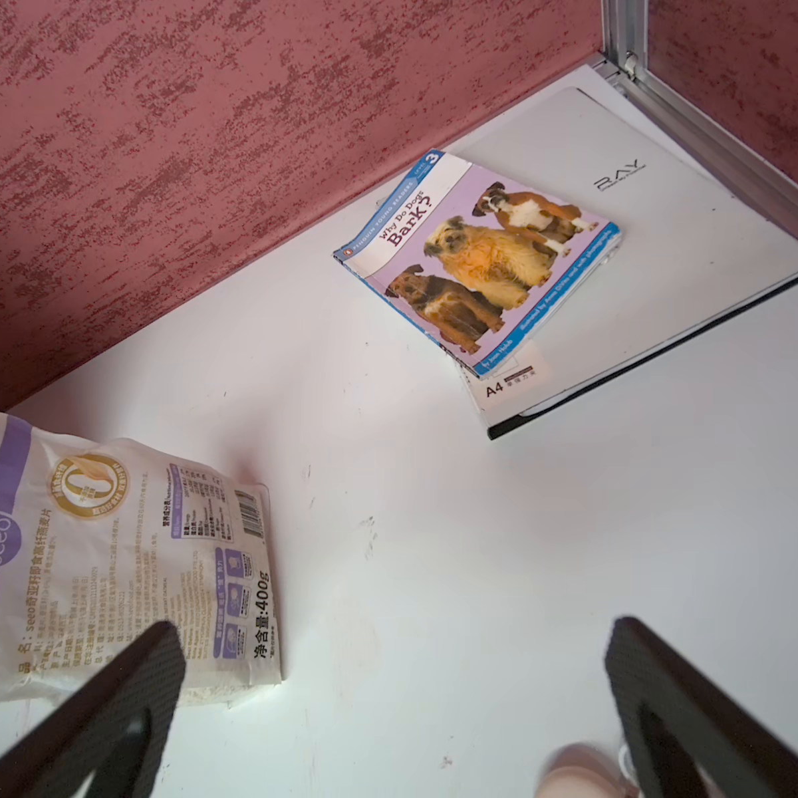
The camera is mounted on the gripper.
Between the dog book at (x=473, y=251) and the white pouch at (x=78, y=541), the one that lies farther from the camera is the dog book.
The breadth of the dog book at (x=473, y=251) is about 15.2 cm.
